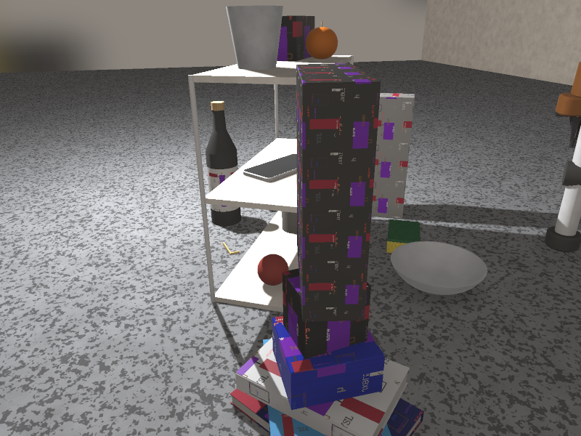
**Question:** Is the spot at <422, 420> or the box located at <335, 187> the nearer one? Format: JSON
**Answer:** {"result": "box located at <335, 187>"}

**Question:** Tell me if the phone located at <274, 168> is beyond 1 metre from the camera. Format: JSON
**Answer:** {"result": false}

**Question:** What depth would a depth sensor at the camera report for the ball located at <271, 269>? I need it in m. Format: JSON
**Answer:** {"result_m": 0.809}

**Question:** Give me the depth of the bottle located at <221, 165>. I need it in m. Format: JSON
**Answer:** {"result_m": 1.047}

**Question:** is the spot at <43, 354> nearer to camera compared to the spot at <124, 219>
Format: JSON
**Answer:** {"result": true}

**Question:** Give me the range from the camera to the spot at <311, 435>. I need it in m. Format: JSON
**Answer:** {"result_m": 0.494}

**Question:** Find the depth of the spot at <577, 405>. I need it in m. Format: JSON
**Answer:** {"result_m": 0.588}

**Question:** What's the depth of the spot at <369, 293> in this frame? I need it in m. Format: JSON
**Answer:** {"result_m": 0.489}

